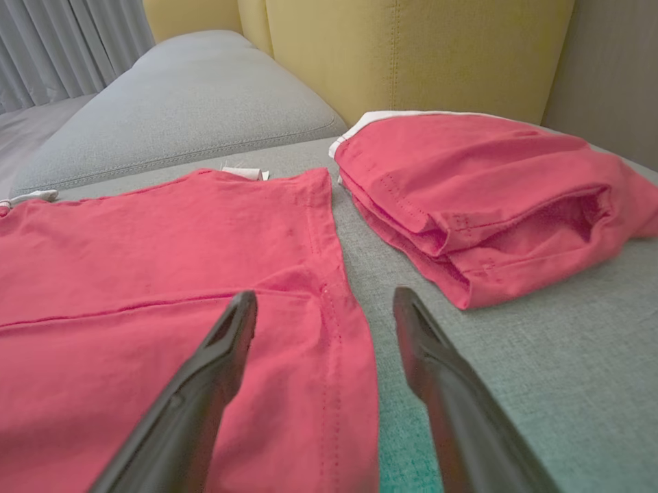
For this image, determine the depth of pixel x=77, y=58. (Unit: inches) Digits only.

112.1

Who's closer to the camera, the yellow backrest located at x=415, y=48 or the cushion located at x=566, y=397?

cushion

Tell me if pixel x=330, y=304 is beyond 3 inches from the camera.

yep

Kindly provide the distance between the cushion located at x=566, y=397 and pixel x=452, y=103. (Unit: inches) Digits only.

19.0

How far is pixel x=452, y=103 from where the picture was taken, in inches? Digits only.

20.3

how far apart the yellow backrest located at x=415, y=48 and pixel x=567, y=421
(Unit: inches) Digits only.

18.9

